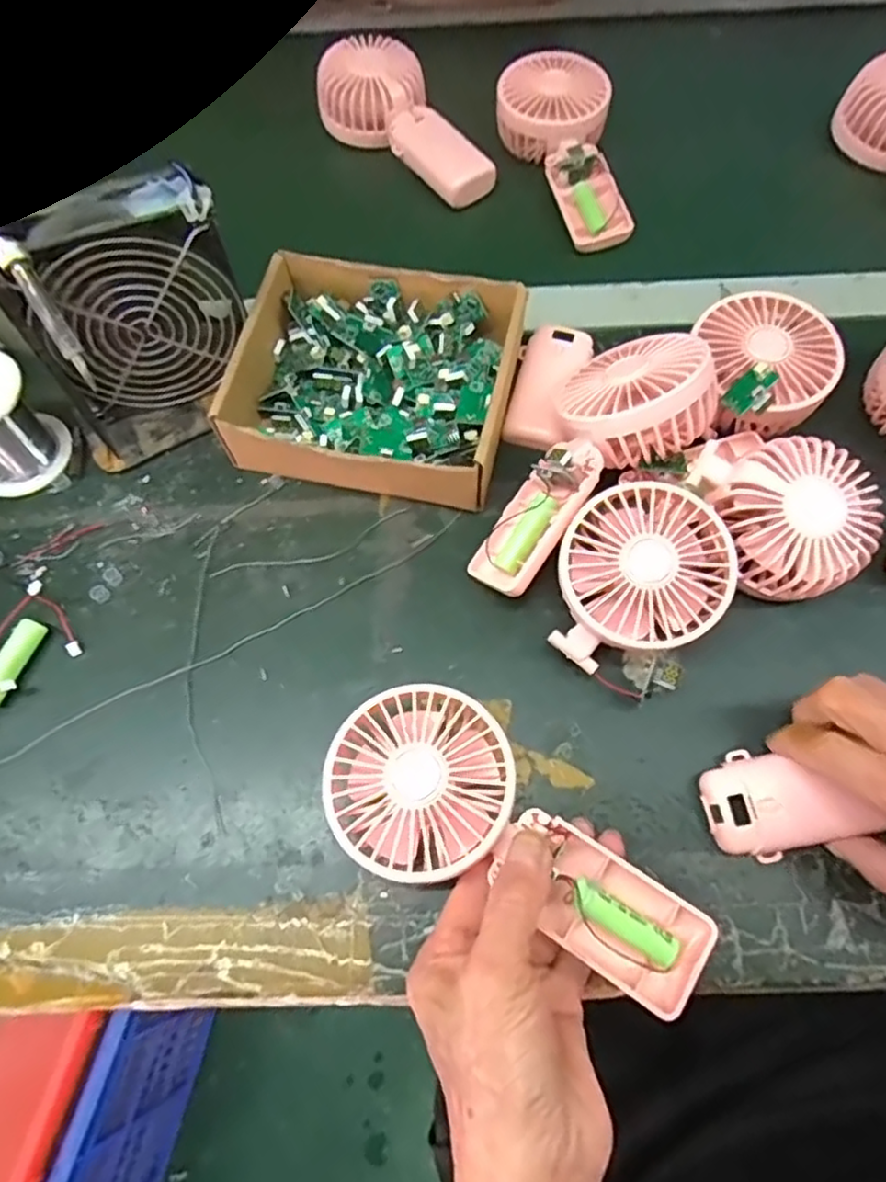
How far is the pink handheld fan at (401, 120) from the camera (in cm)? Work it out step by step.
Edges: (335, 41), (458, 209)
Real size ≈ 16.8 cm
Apparent size = √((458 − 335)² + (209 − 41)²) = 208 px
Focal length ≈ 660 px
Distance from the camera = focal length × real size / apparent size = 660 × 16.8 / 208 = 53.3 cm
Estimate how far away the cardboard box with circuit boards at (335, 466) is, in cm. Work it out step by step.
Edges: (231, 355), (508, 406)
Real size ≈ 17.9 cm
Apparent size = √((508 − 231)² + (406 − 355)²) = 282 px
Distance from the camera = focal length × real size / apparent size = 660 × 17.9 / 282 = 41.9 cm
